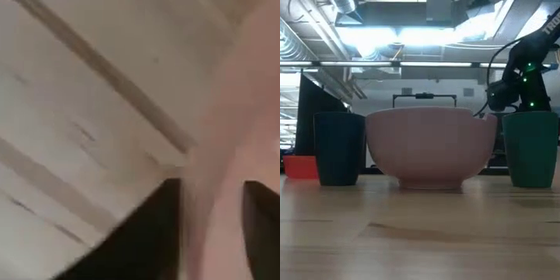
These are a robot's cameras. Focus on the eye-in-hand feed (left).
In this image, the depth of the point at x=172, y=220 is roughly 3.2 in.
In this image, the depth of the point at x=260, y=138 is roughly 6.0 in.
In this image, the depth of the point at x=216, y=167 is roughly 6.2 in.
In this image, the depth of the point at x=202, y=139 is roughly 6.0 in.
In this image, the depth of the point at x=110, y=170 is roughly 6.2 in.
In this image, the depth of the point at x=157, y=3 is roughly 5.0 in.
